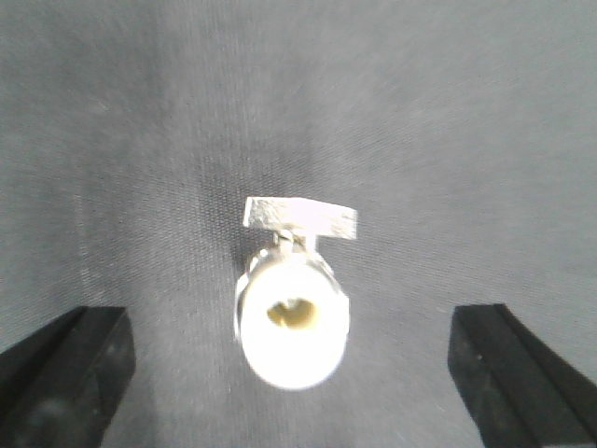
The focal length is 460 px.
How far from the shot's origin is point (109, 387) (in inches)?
3.73

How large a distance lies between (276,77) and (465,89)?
9.0cm

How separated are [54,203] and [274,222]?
11.0cm

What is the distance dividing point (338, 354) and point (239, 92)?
0.127m

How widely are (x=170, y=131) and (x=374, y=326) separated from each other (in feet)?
0.448

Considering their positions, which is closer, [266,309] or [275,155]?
[266,309]

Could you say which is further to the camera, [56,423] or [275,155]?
[275,155]

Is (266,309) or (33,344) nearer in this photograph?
(33,344)

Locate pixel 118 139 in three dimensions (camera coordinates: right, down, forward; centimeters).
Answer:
(-7.8, -3.0, 21.5)

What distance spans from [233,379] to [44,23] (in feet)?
0.617

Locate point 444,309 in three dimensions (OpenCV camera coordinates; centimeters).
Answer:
(7.8, 5.2, 22.9)

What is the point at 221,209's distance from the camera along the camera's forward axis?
8.69 inches

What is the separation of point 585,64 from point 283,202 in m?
0.165

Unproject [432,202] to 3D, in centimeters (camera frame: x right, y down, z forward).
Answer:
(7.0, -0.1, 22.5)

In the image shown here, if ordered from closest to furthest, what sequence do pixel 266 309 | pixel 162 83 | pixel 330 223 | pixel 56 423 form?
pixel 56 423
pixel 266 309
pixel 330 223
pixel 162 83

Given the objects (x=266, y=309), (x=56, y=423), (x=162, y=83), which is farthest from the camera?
(x=162, y=83)

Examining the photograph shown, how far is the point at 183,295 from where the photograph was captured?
0.733 feet

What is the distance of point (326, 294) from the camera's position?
152 millimetres

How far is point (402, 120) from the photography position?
0.724 feet

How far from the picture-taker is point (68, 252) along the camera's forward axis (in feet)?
0.717

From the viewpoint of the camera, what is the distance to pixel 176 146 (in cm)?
21.6

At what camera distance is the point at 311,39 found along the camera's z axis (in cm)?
21.6

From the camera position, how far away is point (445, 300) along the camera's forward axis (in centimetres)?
22.9
